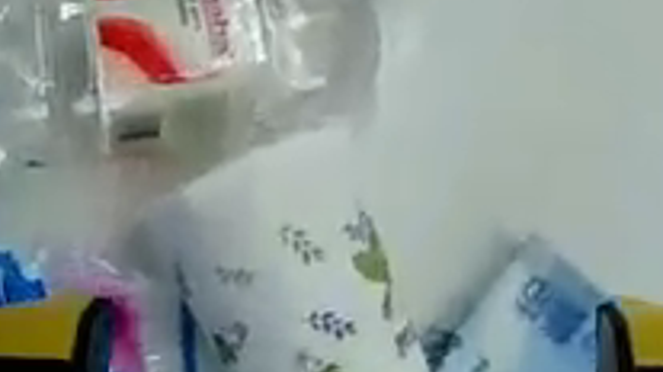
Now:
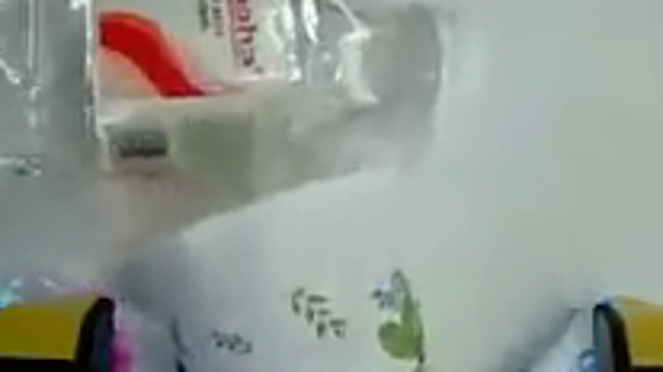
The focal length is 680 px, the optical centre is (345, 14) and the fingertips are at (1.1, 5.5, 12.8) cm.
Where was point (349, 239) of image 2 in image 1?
[321, 184]
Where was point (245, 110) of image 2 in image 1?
[220, 92]
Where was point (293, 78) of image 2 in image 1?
[259, 61]
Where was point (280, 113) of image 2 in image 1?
[247, 95]
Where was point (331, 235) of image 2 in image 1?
[307, 181]
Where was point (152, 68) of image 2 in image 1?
[144, 61]
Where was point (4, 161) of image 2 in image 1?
[13, 156]
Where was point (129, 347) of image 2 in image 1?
[138, 307]
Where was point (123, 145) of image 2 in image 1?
[122, 129]
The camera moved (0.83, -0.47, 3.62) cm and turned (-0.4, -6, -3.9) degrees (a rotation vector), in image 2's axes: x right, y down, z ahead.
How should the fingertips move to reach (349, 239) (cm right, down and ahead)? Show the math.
Match in image 1: (321, 184)
Lens distortion: too large to triangulate
Depth ≈ 13.5 cm
Right of the camera ≈ 0.1 cm
Down from the camera ≈ 4.7 cm
Offset = (right, down, depth) − fingertips = (0.1, 4.7, 13.5) − (1.1, 5.5, 12.8) = (-1.0, -0.8, 0.7) cm
Between the fingers? maybe
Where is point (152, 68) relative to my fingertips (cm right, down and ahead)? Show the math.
Match in image 1: (144, 61)
Lens distortion: small
Corrected for the turn = (144, 61) rotated by (0.4, 6, 3.9) degrees = (217, 44)
Parallax in x = 217 − 152 = 65 px
Pixels from centre = 217 − 345 = -128 px
Depth = (focal length × move right − pixels from centre × move ahead) ÷ parallax = (680 × 0.83 − (-128) × 3.62) ÷ 65 = (564.4 − (-463.36)) ÷ 65 = 1027.76 ÷ 65 = 15.8 cm
Right of the camera = (x − centre x) × depth ÷ focal length = (152 − 345) × 15.8 ÷ 680 = -4.5 cm
Down from the camera = (y − centre y) × depth ÷ focal length = (68 − 14) × 15.8 ÷ 680 = 1.3 cm
Offset = (right, down, depth) − fingertips = (-4.5, 1.3, 15.8) − (1.1, 5.5, 12.8) = (-5.6, -4.2, 3.0) cm
Between the fingers? no
